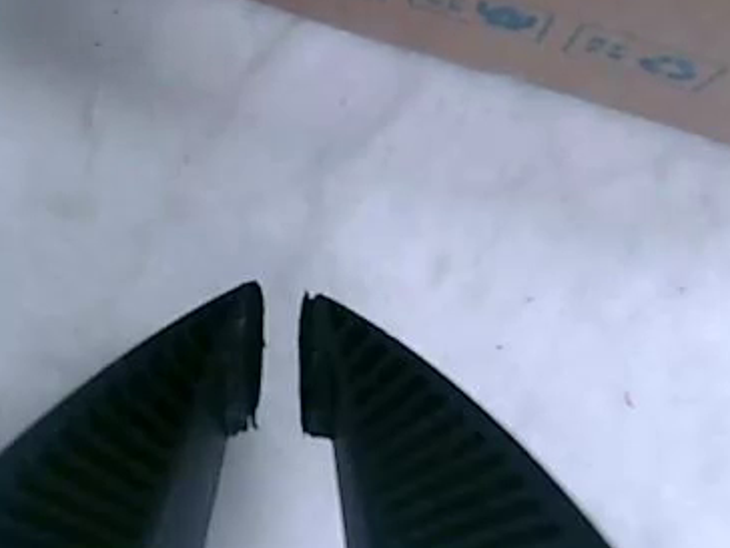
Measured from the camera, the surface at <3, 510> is 94 mm away.
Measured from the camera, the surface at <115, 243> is 152 mm away.
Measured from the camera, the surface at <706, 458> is 148 mm away.
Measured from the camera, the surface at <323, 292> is 151 mm away.
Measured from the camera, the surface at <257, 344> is 137 mm away.
